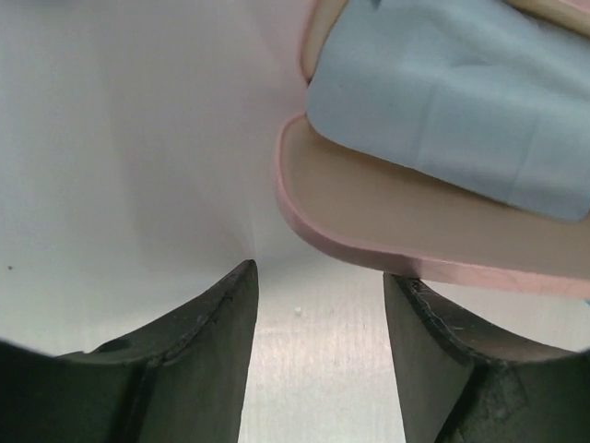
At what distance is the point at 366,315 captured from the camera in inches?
6.66

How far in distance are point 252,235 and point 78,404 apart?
0.349 feet

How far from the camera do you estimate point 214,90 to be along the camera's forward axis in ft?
0.46

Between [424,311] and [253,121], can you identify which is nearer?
[424,311]

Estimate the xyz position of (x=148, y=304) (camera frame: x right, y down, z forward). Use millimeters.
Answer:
(-53, 30, 150)

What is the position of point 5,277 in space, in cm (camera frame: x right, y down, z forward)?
(-9.6, 1.9, 13.8)

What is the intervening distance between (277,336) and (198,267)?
1.69 inches

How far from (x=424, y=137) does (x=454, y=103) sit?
0.02 metres

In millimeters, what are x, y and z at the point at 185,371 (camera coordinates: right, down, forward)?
(-19, 27, 72)

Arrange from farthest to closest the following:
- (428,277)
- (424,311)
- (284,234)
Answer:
(284,234) > (428,277) > (424,311)

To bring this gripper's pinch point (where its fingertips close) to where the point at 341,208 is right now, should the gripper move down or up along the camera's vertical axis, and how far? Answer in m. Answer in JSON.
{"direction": "up", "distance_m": 0.023}

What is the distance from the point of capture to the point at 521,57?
5.24 inches

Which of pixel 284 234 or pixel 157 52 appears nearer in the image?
pixel 157 52

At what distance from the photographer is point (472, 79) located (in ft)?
0.46

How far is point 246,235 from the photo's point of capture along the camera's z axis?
0.499ft

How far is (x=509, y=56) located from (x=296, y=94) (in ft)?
0.25

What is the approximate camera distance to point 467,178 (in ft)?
0.50

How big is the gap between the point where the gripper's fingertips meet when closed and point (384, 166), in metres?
0.05

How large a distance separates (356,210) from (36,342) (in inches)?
4.74

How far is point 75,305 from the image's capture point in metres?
0.14

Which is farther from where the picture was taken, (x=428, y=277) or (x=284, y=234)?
(x=284, y=234)

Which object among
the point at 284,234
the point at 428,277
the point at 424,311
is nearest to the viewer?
the point at 424,311

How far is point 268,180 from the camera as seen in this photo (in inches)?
5.88

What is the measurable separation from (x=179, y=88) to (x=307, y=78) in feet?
0.15

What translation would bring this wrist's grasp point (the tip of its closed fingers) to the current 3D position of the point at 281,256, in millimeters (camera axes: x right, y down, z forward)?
(-15, -5, 7)

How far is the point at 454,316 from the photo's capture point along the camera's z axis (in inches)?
3.49

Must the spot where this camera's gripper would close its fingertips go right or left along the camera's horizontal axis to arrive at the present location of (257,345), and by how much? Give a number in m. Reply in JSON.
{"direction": "left", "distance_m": 0.024}
